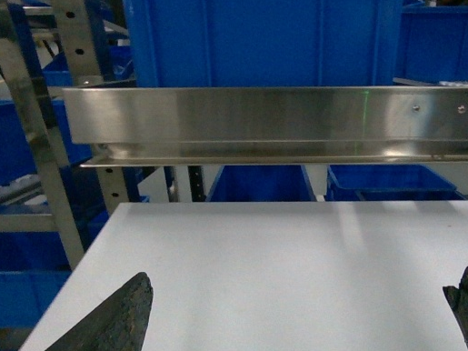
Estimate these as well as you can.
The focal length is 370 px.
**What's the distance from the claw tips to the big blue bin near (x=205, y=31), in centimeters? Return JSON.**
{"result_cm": 41}

